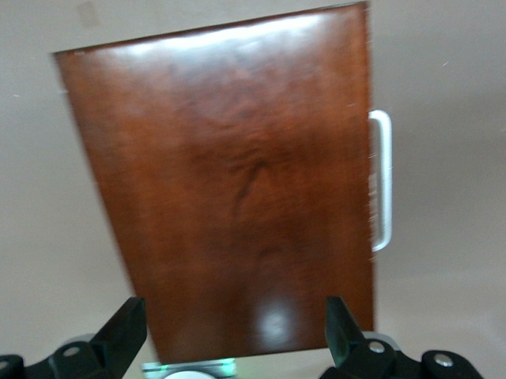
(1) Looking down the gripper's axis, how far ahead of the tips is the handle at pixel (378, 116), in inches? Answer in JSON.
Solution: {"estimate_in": 12.4}
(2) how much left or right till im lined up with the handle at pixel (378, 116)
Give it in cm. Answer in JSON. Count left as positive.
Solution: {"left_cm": -19.7}
